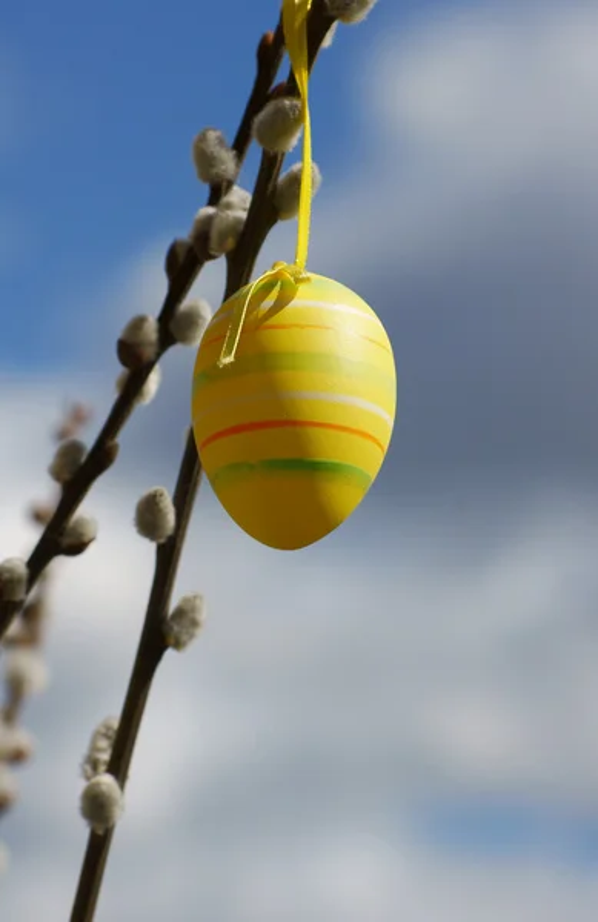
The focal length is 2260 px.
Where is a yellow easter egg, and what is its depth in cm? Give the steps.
Location: (294, 409)
Edge pixels: (275, 547), (312, 277)
Apparent span = sqrt((312 - 275)^2 + (547 - 277)^2) = 273 px
Actual span: about 5.8 cm
Distance = focal length * actual span / apparent span = 2260 * 5.8 / 273 = 48.0 cm
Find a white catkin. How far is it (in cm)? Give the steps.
Location: (102, 802)
Edge pixels: (100, 832), (103, 772)
Apparent span = sqrt((103 - 100)^2 + (832 - 772)^2) = 60 px
Actual span: about 1.3 cm
Distance = focal length * actual span / apparent span = 2260 * 1.3 / 60 = 49.0 cm
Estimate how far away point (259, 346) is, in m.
0.478
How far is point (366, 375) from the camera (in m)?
0.487
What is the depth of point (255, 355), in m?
0.478
